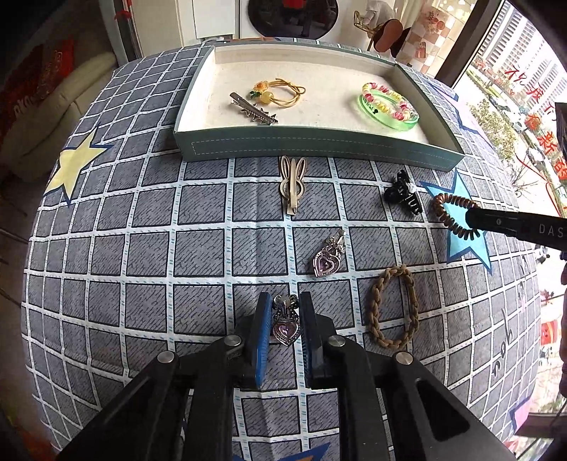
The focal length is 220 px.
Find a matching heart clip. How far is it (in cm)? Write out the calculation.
Pixel: (328, 261)
Edge pixels: (322, 247), (341, 261)
Size in pixels = sqrt((341 - 322)^2 + (261 - 247)^2) = 24 px
Actual size ≈ 1.6 cm
Depth = focal length * actual size / size in pixels = 220 * 1.6 / 24 = 14.7 cm
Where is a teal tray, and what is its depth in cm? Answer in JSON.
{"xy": [315, 144], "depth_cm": 16.5}
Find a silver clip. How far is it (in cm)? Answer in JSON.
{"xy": [253, 109], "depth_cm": 18.3}
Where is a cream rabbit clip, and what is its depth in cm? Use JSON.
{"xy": [292, 182], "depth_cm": 16.7}
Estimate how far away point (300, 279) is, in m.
0.15
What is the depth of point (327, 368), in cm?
7.0
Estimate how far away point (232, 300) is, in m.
0.14
